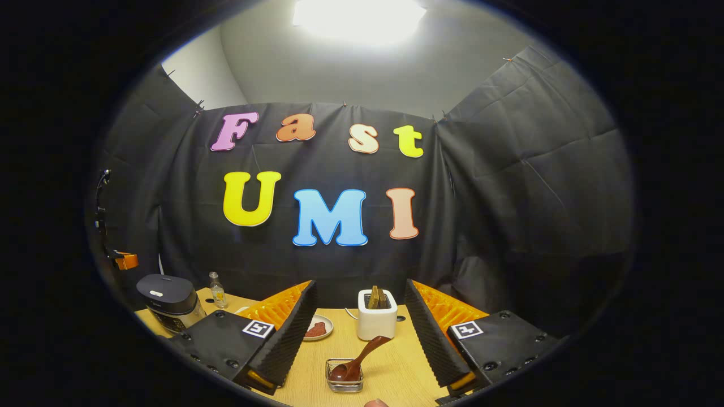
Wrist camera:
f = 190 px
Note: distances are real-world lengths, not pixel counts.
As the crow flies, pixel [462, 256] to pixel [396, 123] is 40 inches.
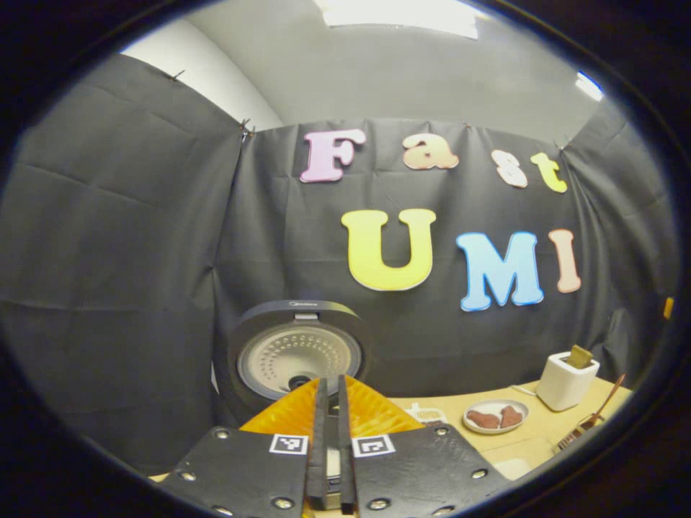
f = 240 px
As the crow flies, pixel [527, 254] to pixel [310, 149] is 45 inches.
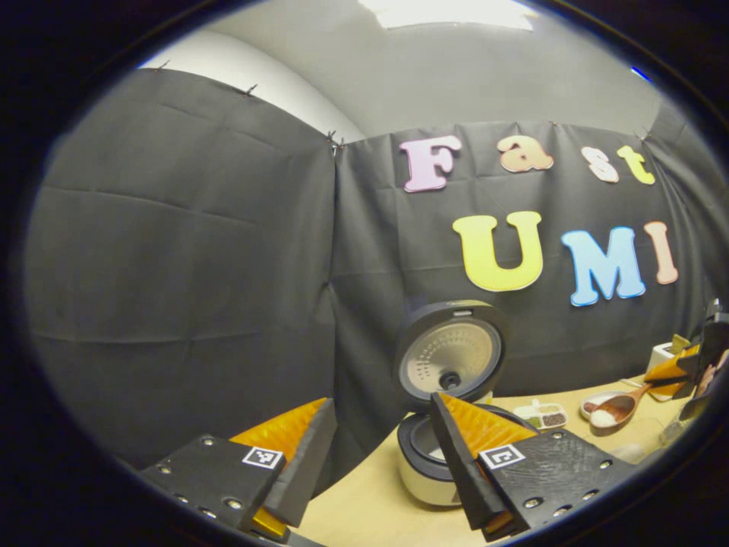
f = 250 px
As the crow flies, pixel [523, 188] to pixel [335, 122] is 94 inches.
